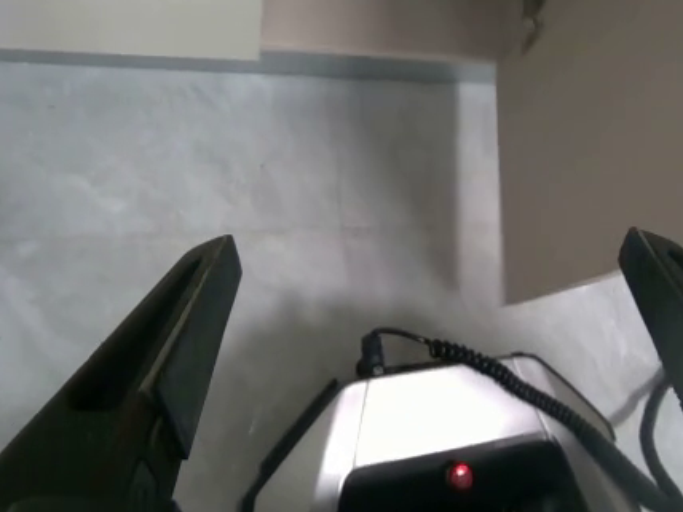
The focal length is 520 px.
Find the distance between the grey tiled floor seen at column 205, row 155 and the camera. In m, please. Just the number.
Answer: 0.828
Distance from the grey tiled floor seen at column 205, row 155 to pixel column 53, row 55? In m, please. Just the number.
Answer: 0.243
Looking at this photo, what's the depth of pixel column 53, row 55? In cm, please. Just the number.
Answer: 78.9
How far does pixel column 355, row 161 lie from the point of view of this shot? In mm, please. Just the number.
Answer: 873
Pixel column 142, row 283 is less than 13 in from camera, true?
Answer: no
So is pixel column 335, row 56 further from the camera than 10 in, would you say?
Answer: yes
